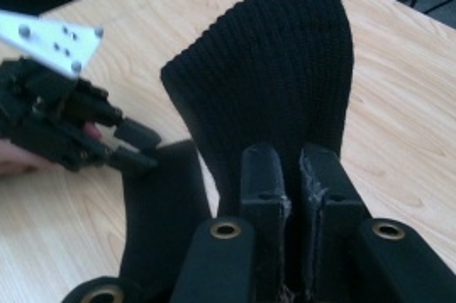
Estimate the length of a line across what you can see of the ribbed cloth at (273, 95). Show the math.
Physical size ~ 5.7 cm
Endpoints: (190, 132), (352, 62)
Size in pixels = sqrt((352 - 190)**2 + (132 - 62)**2) = 176 px
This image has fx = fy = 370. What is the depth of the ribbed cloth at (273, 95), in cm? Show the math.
Depth = focal length * physical size / size in pixels = 370 * 5.7 / 176 = 12.0 cm
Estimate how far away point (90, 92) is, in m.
0.324
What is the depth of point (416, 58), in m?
0.440
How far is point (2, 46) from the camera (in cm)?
47.5
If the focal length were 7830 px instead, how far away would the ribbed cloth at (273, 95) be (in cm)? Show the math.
Depth = focal length * physical size / size in pixels = 7830 * 5.7 / 176 = 253.6 cm
